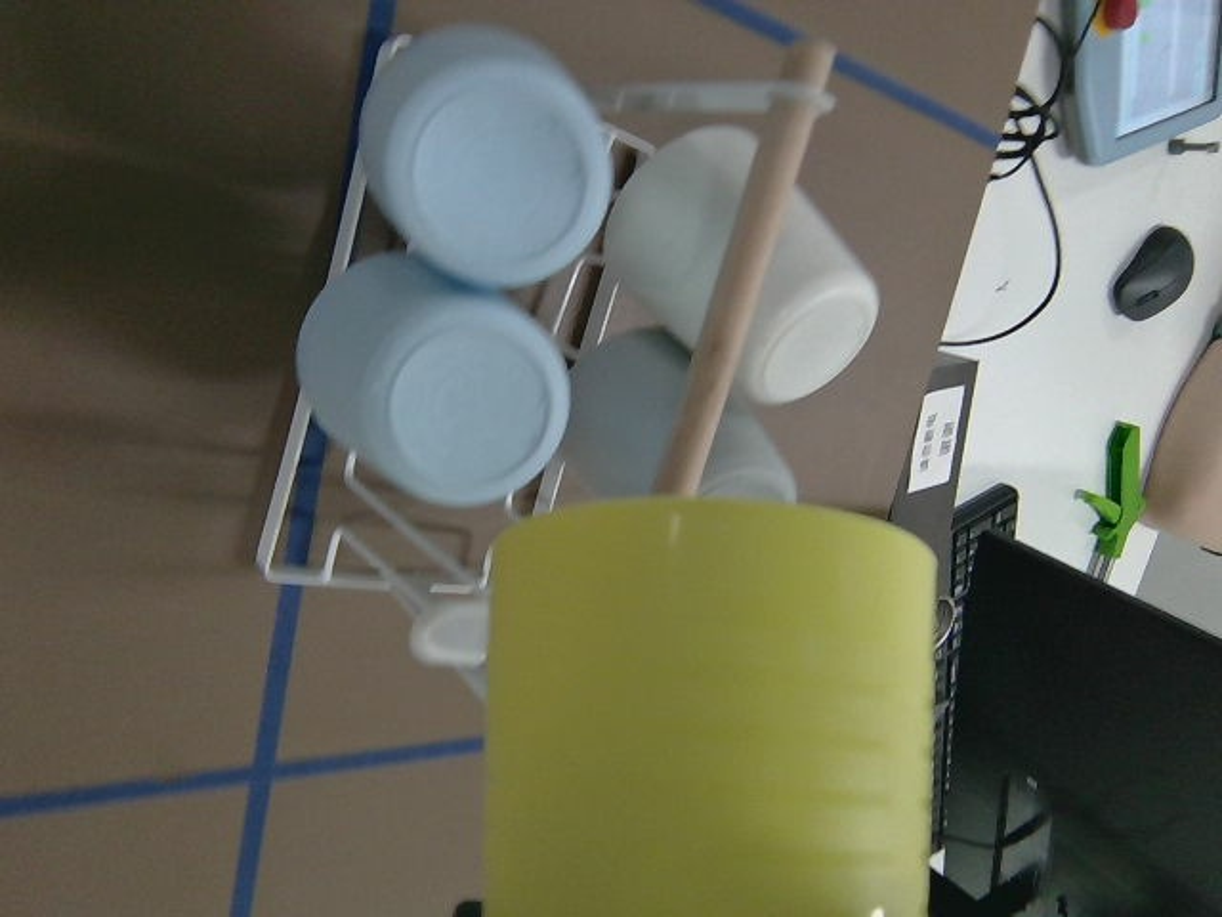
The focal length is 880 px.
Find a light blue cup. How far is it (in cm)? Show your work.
Position in the image: (485, 157)
Opposite edges: (391, 60), (582, 251)
Size in the image = √((582 - 391)² + (251 - 60)²) = 270 px
Real size ≈ 6.9 cm
Depth = focal length · real size / size in the image = 880 · 6.9 / 270 = 22.5 cm
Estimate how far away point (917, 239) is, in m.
0.545
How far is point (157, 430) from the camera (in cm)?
34.1
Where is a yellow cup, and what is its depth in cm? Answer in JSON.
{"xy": [711, 667], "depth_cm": 10.7}
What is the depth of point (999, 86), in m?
0.545
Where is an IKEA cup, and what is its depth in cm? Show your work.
Position in the image: (426, 371)
Opposite edges: (370, 462), (497, 292)
Size in the image = √((497 - 370)² + (462 - 292)²) = 212 px
Real size ≈ 5.6 cm
Depth = focal length · real size / size in the image = 880 · 5.6 / 212 = 23.2 cm
